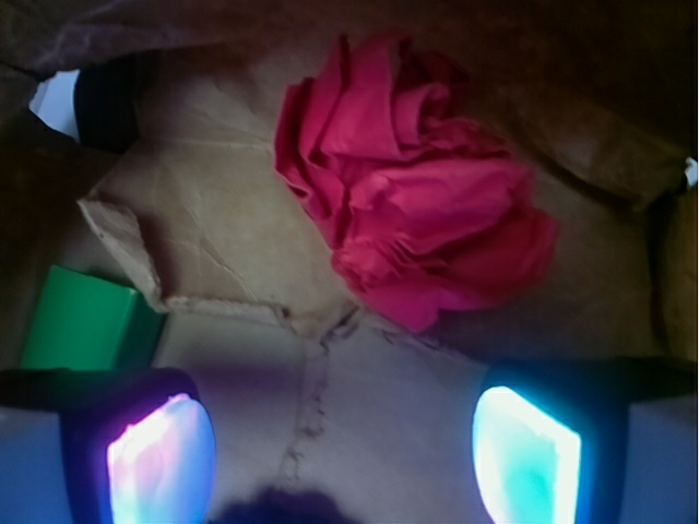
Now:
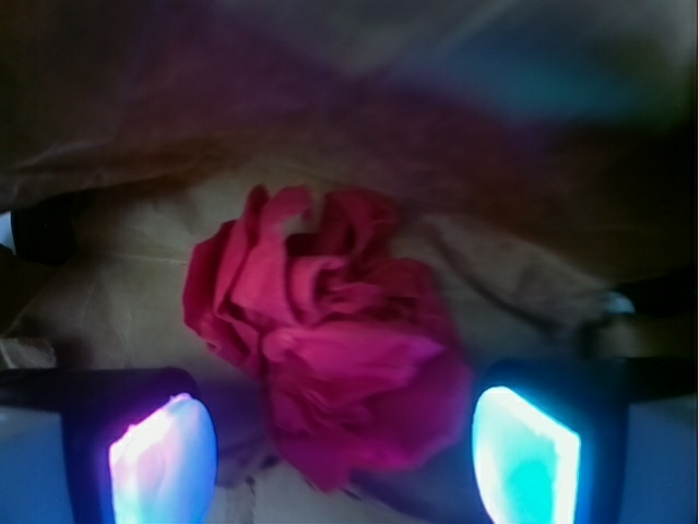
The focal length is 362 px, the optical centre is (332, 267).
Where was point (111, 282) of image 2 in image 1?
[177, 164]
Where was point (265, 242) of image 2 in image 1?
[362, 80]
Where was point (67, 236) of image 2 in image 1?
[129, 119]
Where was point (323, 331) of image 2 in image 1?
[420, 168]
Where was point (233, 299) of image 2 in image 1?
[322, 146]
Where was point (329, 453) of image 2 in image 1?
[419, 294]
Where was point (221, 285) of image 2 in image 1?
[309, 133]
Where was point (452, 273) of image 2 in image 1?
[523, 150]
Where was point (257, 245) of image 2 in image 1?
[350, 86]
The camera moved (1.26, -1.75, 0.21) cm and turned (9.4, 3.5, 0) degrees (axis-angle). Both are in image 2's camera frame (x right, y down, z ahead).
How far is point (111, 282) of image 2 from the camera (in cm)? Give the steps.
Same point in image 1: (177, 164)
Lens distortion: small
Corrected for the turn = (177, 164) rotated by (-9.4, -3.5, 0) degrees = (156, 224)
Disparity in y = 224 - 282 = -58 px
Pixels from centre = 224 - 267 = -43 px
Depth = (focal length × move down - pixels from centre × move ahead) / disparity = (362 × (-1.75) - (-43) × 0.21) / (-58) = (-633.5 - (-9.03)) / (-58) = -624.47 / (-58) = 10.8 cm
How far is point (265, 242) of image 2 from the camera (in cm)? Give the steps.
Same point in image 1: (362, 80)
Lens distortion: small
Corrected for the turn = (362, 80) rotated by (-9.4, -3.5, 0) degrees = (339, 150)
Disparity in y = 150 - 242 = -92 px
Pixels from centre = 150 - 267 = -117 px
Depth = (focal length × move down - pixels from centre × move ahead) / disparity = (362 × (-1.75) - (-117) × 0.21) / (-92) = (-633.5 - (-24.57)) / (-92) = -608.93 / (-92) = 6.6 cm
